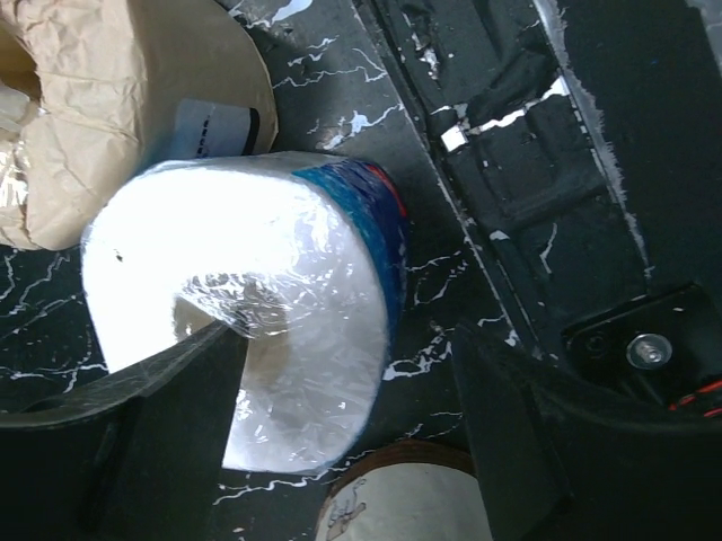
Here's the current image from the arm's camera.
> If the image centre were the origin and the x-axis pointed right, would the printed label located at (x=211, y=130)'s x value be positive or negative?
negative
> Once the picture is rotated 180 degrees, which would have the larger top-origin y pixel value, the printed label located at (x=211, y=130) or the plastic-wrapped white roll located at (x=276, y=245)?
the printed label
